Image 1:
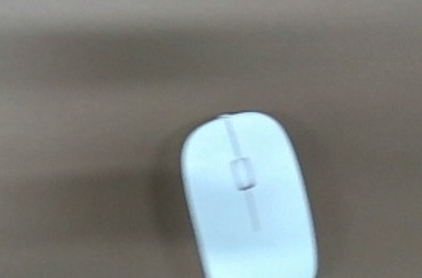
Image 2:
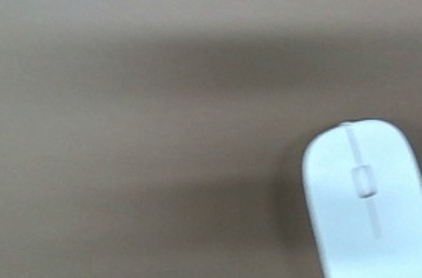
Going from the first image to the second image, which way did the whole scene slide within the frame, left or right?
Right.
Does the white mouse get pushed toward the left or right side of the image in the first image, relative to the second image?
Left.
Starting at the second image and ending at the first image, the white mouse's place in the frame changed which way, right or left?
Left.
